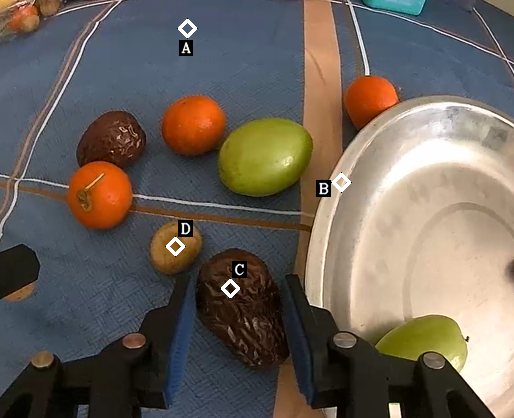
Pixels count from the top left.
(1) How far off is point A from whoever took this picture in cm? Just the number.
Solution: 21.7
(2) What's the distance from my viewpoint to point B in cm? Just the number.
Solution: 13.3
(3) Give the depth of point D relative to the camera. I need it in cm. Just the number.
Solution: 13.5
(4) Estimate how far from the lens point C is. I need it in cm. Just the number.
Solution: 11.3
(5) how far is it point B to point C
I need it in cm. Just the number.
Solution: 6.6
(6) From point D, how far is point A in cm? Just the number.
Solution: 18.8
